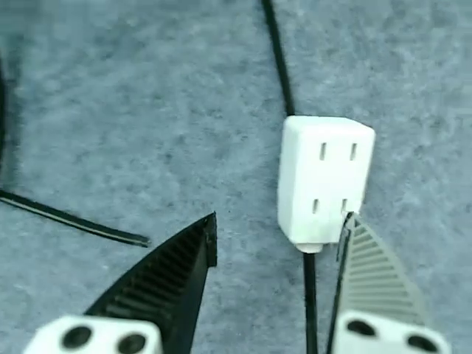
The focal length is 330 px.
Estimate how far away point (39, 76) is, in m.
0.136
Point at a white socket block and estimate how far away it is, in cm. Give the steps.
Pixel: (324, 178)
Opposite edges: (278, 181), (364, 188)
Size in pixels = sqrt((364 - 278)^2 + (188 - 181)^2) = 86 px
Physical size: about 3.4 cm
Depth = focal length * physical size / size in pixels = 330 * 3.4 / 86 = 13.0 cm
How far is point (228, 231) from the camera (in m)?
0.159
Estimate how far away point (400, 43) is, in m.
0.125
